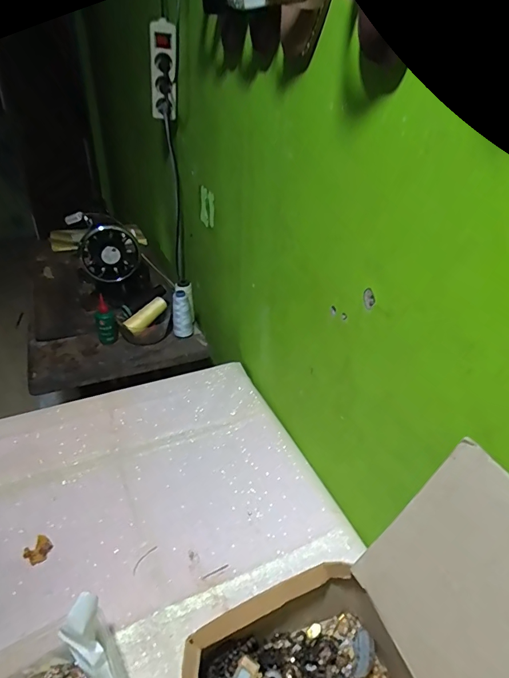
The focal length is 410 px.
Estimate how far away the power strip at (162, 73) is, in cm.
88.0
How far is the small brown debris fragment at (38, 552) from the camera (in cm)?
56.5
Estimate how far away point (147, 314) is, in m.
0.97
